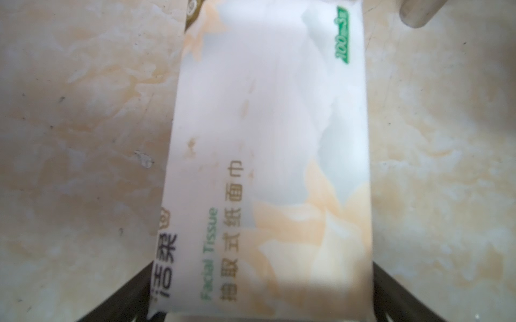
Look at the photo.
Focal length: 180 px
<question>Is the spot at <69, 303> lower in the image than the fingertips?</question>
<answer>Yes.</answer>
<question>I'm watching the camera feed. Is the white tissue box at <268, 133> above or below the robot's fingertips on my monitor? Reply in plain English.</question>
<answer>The white tissue box at <268, 133> appears above the robot's fingertips in the 2D image.</answer>
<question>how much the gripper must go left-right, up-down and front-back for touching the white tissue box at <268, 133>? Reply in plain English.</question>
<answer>In the tool frame, the white tissue box at <268, 133> is offset from the fingertips by 0.3 centimeters to the right, 6.2 centimeters up and 1.0 centimeters forward.</answer>
